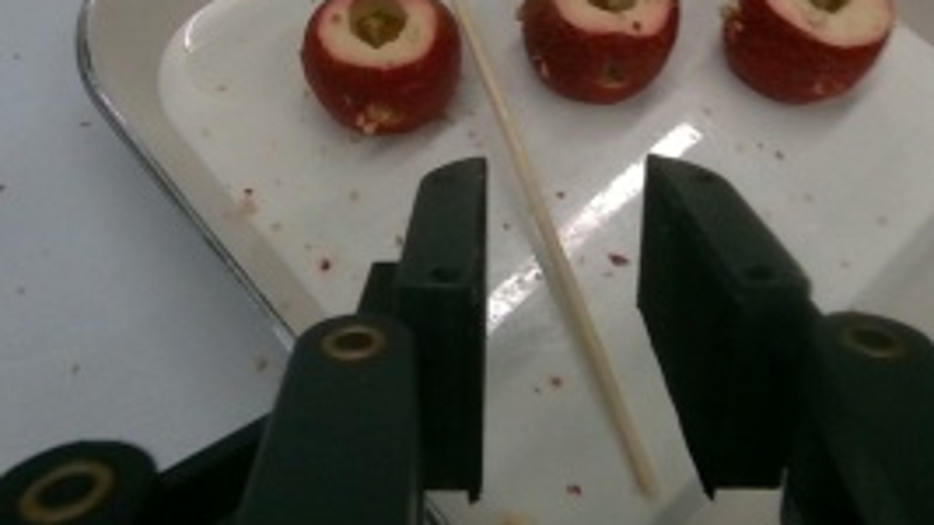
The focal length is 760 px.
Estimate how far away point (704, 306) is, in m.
0.08
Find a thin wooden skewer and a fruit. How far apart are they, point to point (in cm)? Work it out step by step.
Thin wooden skewer: at (561, 274), depth ≈ 13.4 cm
Fruit: at (603, 5), depth ≈ 15.0 cm
Difference in the image plane ≈ 5.2 cm
Depth difference = 15.0 - 13.4 = 1.6 cm
Total distance = √(difference in the image plane² + depth difference²) = √(5.2² + 1.6²) = 5.4 cm
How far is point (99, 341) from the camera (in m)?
0.13
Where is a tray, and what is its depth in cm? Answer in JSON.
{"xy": [904, 180], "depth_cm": 14.8}
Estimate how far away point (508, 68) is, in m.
0.15
